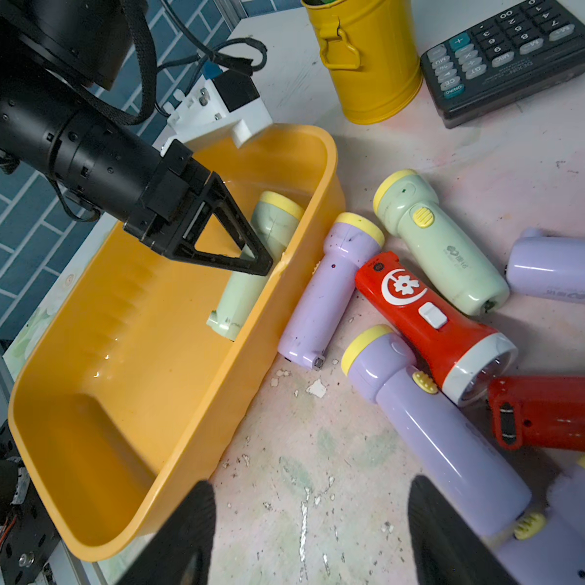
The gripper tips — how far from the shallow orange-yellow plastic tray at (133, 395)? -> Close to 32.2 centimetres.
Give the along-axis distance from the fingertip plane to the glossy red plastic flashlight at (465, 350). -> Roughly 9.8 centimetres ahead of the tips.
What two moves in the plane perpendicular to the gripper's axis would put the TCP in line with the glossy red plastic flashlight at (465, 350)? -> In the gripper frame, pointing the fingers straight at the glossy red plastic flashlight at (465, 350) calls for a shift of 9.4 centimetres right and 2.0 centimetres down.
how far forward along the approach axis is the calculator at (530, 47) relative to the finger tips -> About 28.3 centimetres, forward only.
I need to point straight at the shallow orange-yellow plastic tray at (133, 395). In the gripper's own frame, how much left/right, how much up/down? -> The gripper should go 18.5 centimetres left and 15.5 centimetres down.
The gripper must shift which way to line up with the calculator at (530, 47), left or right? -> Pretty sure it's right.
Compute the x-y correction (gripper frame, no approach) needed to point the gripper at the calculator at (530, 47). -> The in-plane displacement from the gripper axis to the calculator at (530, 47) amounts to 19.3 centimetres right and 14.6 centimetres up.
